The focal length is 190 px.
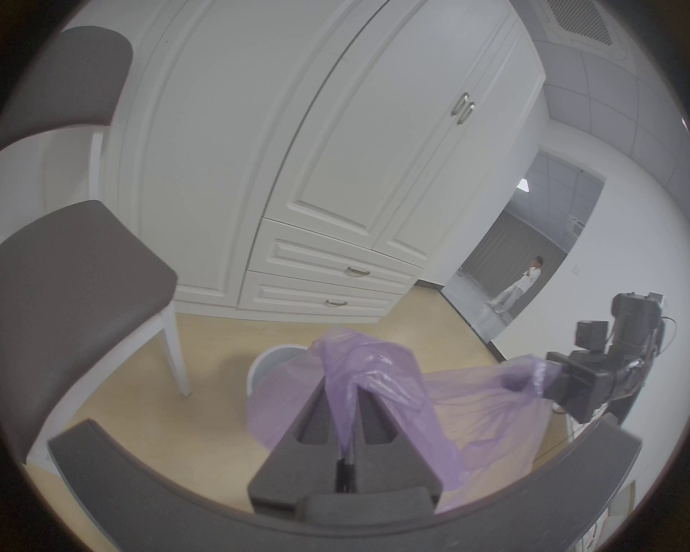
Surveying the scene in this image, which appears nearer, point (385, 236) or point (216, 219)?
point (216, 219)

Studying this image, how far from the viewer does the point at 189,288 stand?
501 millimetres

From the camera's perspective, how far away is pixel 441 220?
2.394ft

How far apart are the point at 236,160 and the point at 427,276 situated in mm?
2116

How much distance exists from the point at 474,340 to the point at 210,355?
2.255 m

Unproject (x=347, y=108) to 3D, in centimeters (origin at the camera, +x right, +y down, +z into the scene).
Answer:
(0.7, -40.4, 35.1)

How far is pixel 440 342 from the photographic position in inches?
52.33

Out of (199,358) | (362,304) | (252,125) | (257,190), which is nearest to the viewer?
(252,125)

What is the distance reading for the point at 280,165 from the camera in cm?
39.4

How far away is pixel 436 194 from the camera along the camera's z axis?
0.628 m

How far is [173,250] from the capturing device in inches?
16.00

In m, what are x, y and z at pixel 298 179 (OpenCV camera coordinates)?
(-0.118, -0.248, 0.435)

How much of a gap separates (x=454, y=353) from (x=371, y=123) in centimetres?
160.6

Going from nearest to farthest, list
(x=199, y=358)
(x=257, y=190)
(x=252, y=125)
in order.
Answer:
(x=252, y=125) < (x=257, y=190) < (x=199, y=358)

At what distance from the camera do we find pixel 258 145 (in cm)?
34.4

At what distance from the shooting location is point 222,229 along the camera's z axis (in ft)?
1.431

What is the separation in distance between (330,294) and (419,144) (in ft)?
2.087

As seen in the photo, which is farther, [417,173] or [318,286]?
[318,286]

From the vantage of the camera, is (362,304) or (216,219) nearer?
(216,219)

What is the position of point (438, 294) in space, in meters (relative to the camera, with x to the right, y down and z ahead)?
(1.231, 0.237, 2.287)

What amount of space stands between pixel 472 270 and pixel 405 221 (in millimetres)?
6397

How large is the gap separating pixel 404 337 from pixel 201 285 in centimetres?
113.8

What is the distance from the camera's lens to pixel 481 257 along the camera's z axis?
17.767 feet
